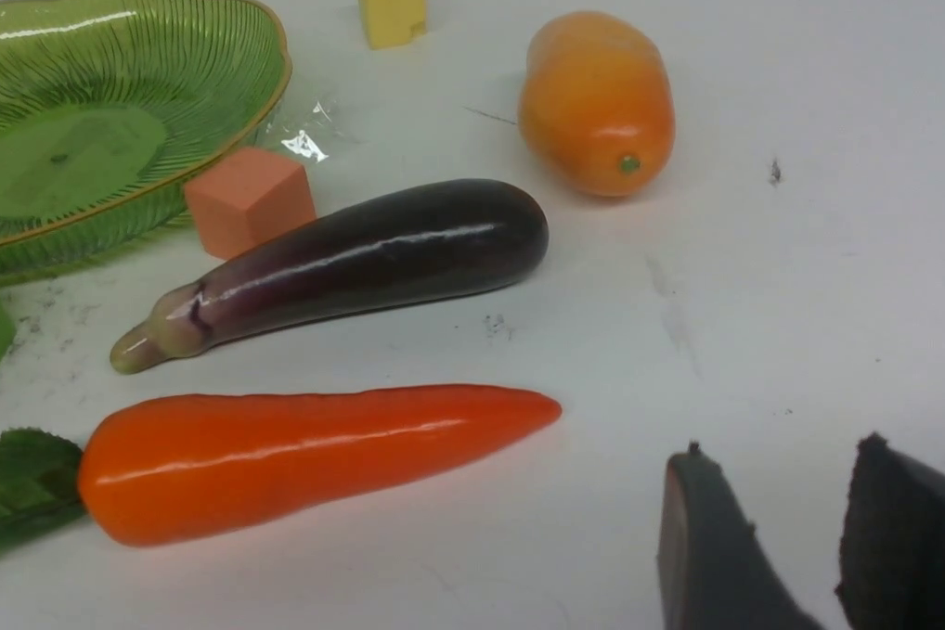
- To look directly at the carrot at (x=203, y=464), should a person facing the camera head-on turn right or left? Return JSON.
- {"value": "right"}
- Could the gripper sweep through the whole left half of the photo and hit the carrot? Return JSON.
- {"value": "yes"}
